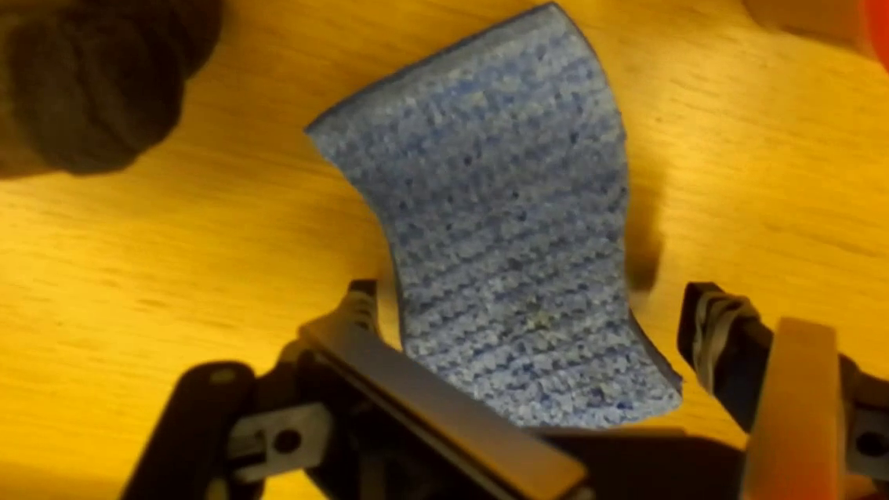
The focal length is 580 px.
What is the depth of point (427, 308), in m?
0.148
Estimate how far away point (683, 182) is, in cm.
15.7
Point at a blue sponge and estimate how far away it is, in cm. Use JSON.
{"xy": [506, 201], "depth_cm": 13.7}
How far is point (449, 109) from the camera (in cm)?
12.6
